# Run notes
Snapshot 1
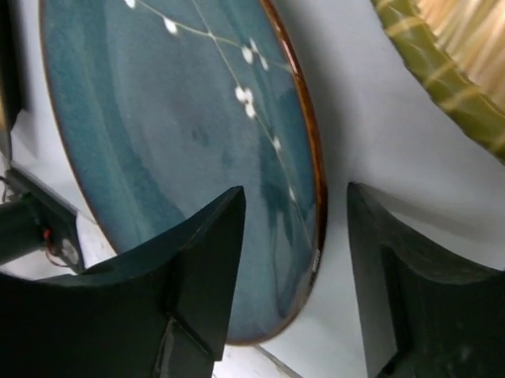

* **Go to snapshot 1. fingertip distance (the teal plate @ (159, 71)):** 9.6 centimeters.
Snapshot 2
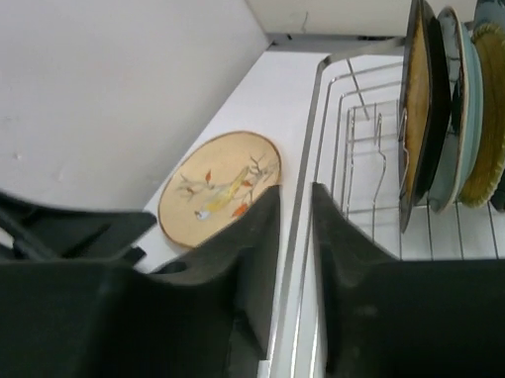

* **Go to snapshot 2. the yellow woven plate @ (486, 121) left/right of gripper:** Right.
